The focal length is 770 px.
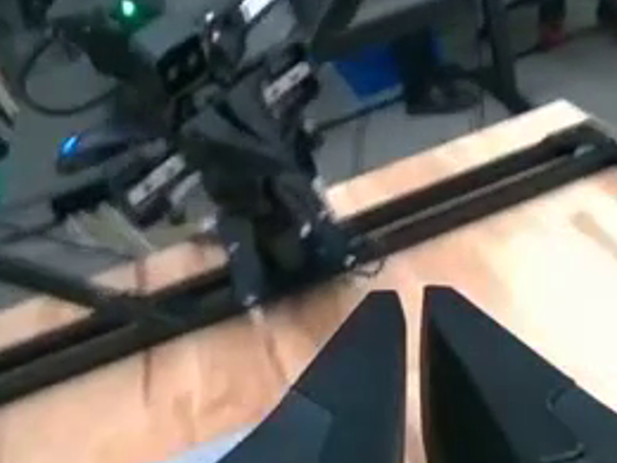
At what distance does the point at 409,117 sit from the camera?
2.99 metres

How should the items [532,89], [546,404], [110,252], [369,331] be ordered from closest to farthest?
[546,404]
[369,331]
[110,252]
[532,89]

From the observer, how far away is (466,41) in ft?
10.18

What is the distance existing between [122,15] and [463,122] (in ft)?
7.88

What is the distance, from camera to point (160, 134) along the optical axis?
58.2 cm

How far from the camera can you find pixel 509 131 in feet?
3.06

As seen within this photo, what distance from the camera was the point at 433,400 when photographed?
89 mm

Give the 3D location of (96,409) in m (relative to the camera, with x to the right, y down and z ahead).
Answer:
(-0.198, 0.165, 0.735)

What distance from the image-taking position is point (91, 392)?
2.488ft

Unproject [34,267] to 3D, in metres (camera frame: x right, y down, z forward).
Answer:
(-0.256, 0.032, 0.730)

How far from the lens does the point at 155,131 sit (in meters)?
0.59

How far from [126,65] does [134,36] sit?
2.7 cm

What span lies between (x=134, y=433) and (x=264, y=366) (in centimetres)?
12.7

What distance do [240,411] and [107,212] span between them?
19.03 inches

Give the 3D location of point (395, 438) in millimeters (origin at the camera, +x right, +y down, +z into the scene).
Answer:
(7, 17, 66)

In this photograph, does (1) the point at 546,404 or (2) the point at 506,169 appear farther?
(2) the point at 506,169

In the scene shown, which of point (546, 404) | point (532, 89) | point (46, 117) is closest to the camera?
point (546, 404)

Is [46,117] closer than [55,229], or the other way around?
[55,229]

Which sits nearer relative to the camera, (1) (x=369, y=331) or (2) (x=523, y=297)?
(1) (x=369, y=331)

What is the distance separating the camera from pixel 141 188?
558mm

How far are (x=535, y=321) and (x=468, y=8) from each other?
585 millimetres

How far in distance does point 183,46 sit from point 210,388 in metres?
0.32

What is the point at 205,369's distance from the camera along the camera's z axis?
0.74 metres
